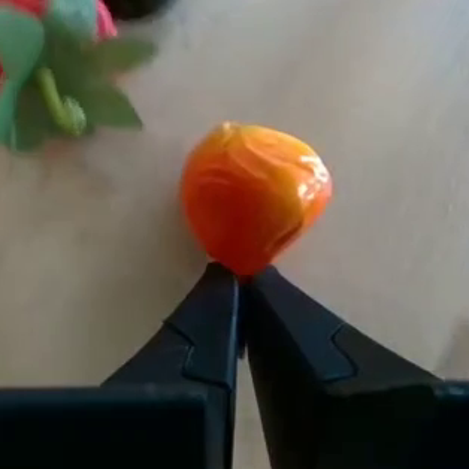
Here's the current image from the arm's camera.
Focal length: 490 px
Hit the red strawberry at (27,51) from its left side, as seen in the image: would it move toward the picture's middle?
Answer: yes
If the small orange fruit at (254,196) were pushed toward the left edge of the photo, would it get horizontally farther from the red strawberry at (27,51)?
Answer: no
